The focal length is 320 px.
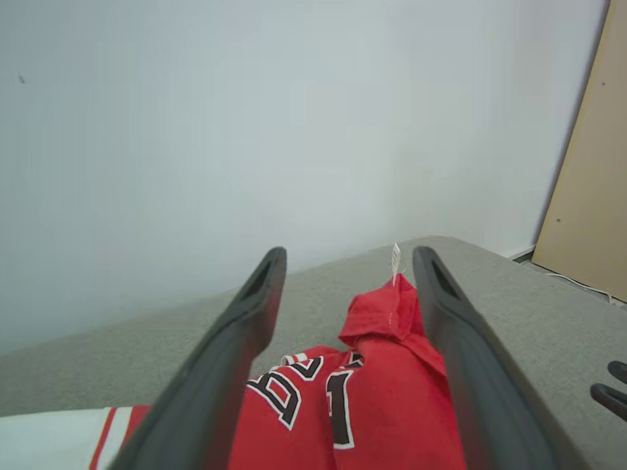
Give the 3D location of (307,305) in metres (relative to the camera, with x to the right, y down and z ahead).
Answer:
(-0.007, 0.089, 0.399)

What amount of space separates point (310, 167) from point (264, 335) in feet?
1.811

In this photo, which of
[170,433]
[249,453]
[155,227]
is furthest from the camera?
[155,227]

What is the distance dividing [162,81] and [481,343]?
0.520 metres

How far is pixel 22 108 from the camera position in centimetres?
39.0

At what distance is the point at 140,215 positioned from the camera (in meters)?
0.493

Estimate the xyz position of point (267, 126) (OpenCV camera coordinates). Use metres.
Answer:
(-0.078, -0.185, 0.554)

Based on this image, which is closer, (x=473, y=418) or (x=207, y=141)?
(x=473, y=418)

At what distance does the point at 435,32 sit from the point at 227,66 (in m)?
0.440

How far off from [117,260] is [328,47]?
0.495 metres

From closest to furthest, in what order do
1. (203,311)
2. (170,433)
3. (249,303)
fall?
(170,433) < (249,303) < (203,311)

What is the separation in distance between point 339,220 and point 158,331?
0.431 meters

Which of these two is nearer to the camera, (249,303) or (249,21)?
(249,303)

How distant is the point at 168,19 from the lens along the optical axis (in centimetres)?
43.8

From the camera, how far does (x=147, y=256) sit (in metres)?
0.515

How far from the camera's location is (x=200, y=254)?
1.835 feet

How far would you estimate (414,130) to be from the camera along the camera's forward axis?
696 millimetres

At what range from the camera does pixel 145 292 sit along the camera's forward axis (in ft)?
1.729

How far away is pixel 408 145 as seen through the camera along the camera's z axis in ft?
2.309

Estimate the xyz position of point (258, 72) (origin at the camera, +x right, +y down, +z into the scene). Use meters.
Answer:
(-0.088, -0.260, 0.521)

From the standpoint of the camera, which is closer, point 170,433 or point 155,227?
point 170,433

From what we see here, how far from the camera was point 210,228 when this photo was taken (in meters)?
0.556

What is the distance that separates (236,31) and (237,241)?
0.333 metres
